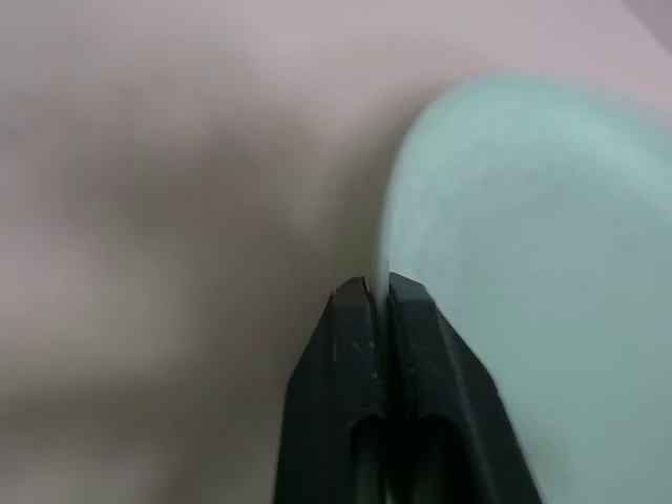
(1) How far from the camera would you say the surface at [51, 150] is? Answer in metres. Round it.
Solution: Looks like 0.09m.
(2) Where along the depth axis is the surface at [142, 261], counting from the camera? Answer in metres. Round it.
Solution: 0.09m.
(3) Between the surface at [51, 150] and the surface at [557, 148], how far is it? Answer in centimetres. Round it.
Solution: About 17cm.
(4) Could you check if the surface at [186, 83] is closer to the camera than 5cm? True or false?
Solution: false
